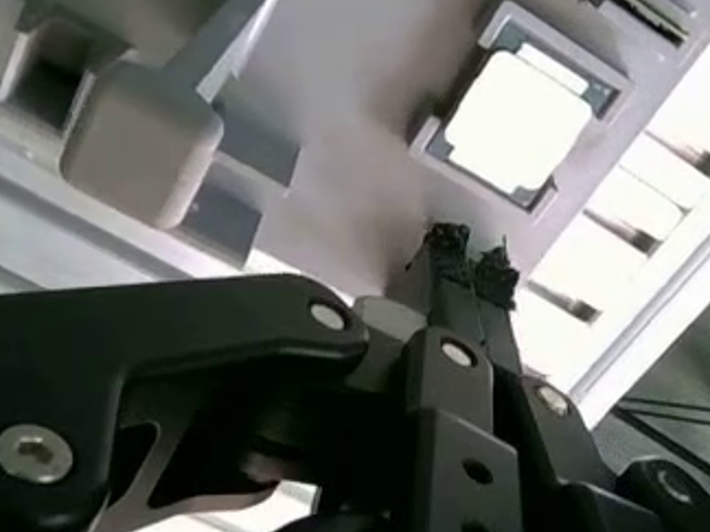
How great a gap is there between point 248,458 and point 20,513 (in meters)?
0.046

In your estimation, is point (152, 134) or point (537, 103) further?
point (537, 103)

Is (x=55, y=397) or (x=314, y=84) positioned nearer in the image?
(x=55, y=397)

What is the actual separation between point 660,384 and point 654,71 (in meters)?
1.189

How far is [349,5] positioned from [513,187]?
0.291 feet

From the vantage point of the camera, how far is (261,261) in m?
0.373

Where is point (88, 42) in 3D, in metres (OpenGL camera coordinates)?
(-0.095, 0.080, -0.324)

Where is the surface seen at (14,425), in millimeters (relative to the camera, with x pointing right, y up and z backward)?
(-29, -14, -74)

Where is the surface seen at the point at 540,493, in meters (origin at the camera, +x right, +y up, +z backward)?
(0.023, -0.028, -0.105)

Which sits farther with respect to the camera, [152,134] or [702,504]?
[152,134]

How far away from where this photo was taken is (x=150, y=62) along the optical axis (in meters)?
0.331

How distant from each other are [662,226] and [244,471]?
287 mm

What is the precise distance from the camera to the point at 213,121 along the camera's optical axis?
0.663 feet

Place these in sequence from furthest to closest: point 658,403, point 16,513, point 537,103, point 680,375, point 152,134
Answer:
point 680,375, point 658,403, point 537,103, point 152,134, point 16,513

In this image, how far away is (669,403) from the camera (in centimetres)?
129.2

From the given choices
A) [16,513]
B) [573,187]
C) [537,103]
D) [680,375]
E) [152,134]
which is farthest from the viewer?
[680,375]

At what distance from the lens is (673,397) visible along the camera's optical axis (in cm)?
142.0

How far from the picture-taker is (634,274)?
1.209ft

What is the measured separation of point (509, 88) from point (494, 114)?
0.011 meters

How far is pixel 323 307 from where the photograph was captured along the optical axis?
0.381ft

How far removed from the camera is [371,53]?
0.326m

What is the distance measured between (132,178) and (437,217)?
17.4 cm

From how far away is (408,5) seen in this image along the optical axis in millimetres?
317
